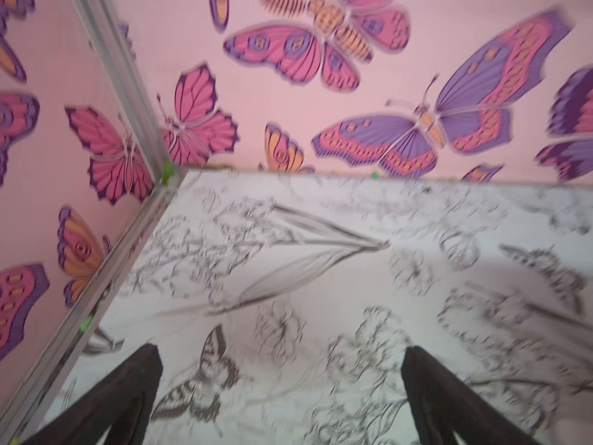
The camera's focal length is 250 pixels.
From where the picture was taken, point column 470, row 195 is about 15.9 inches away.
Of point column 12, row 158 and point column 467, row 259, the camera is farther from point column 467, row 259.
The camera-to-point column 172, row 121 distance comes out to 16.9 inches.
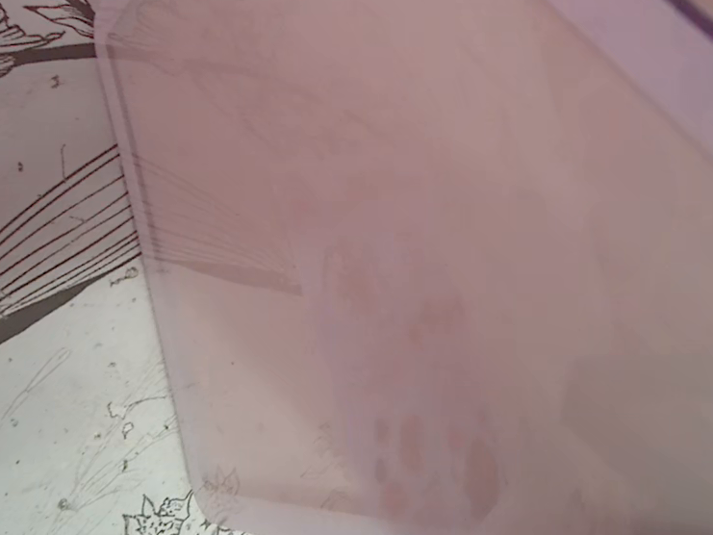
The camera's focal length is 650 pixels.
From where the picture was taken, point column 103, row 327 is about 9.1 inches away.
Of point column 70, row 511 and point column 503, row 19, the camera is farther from point column 70, row 511.
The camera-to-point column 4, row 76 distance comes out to 9.0 inches.
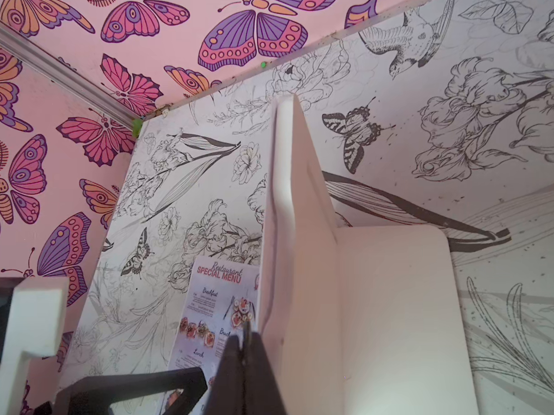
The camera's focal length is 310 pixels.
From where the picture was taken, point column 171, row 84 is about 24.8 inches away.
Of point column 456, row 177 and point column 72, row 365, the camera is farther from point column 72, row 365.
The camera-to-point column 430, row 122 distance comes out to 13.2 inches.
